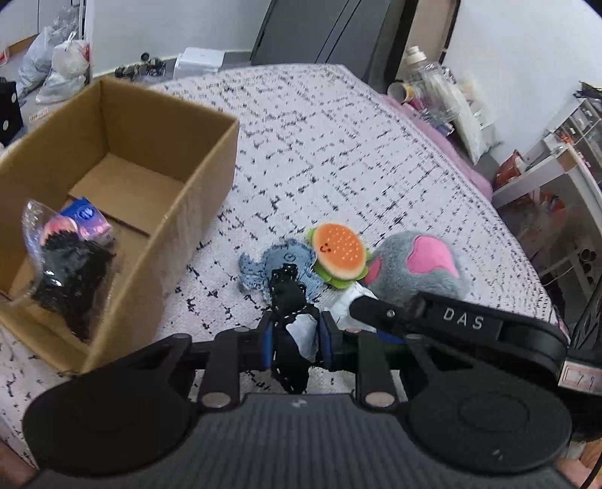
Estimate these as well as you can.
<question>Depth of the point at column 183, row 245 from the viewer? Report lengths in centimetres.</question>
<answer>about 17.1 centimetres</answer>
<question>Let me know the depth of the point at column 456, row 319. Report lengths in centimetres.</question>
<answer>about 10.2 centimetres</answer>
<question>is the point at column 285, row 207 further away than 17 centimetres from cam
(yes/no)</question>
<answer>yes</answer>
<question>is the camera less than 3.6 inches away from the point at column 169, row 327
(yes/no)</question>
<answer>no</answer>
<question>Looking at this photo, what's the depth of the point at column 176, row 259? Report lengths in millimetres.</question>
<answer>about 168 millimetres</answer>
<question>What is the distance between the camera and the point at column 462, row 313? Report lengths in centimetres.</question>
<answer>about 10.2 centimetres</answer>
